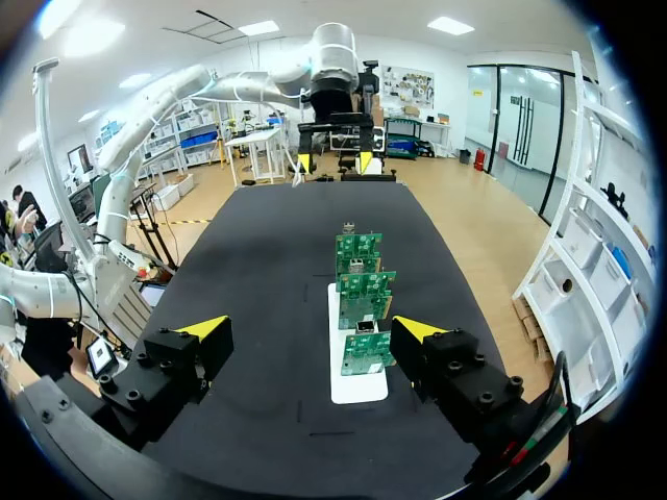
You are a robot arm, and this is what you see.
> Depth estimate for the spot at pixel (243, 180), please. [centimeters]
297.4 cm.
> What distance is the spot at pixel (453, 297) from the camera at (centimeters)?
Approximately 36.9 cm.
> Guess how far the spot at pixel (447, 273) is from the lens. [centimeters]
Somewhere near 42.2 cm.
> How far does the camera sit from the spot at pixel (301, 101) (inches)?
It's roughly 14.7 in from the lens.
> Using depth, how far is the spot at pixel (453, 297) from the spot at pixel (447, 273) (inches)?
I'd say 2.7 in.
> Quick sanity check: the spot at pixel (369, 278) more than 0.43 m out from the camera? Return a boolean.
False
